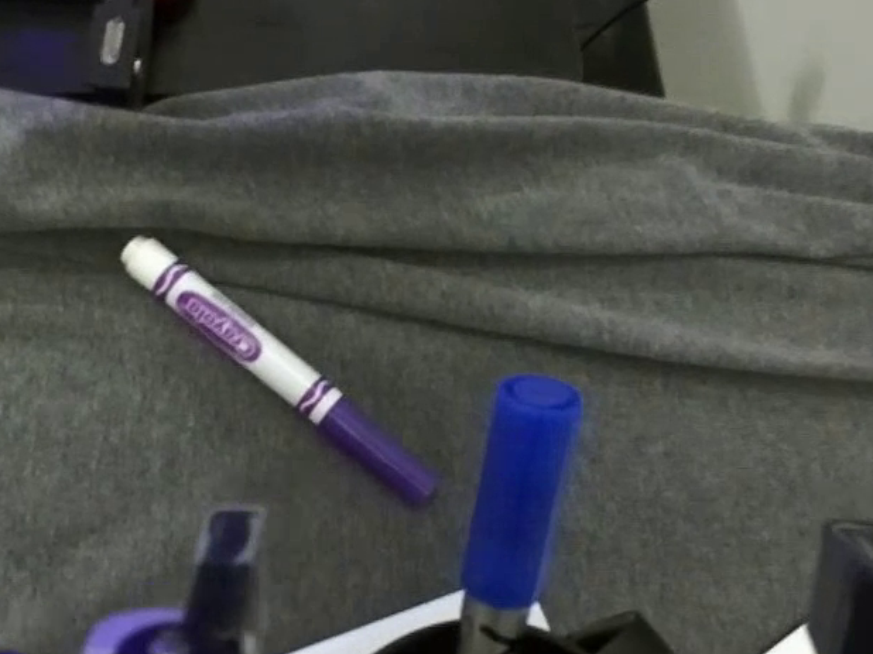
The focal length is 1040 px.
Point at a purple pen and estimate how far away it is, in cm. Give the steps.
Pixel: (283, 372)
Edge pixels: (128, 245), (431, 493)
Size in pixels = √((431 - 128)² + (493 - 245)²) = 392 px
True size ≈ 13.7 cm
Depth = focal length × true size / size in pixels = 1040 × 13.7 / 392 = 36.3 cm
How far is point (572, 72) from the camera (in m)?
0.433
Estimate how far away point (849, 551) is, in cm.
15.2
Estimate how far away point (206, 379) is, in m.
0.366
